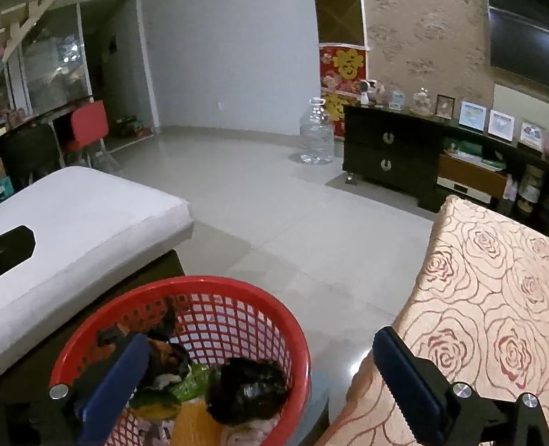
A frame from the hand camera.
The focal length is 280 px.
In the actual world, the spot at pixel x=153, y=177 is how far from the spot at pixel x=74, y=71, in metres? A rough figure will do.
2.1m
is the spot at pixel x=242, y=337 closer than 0.1m to the camera
Answer yes or no.
no
Which of the spot at pixel x=153, y=177 and the spot at pixel x=422, y=169 is at the front, depth-wise?
the spot at pixel x=422, y=169
Between the spot at pixel x=217, y=37 and the spot at pixel x=242, y=337, how far is it, in metres? A rough figure will do.
2.7m
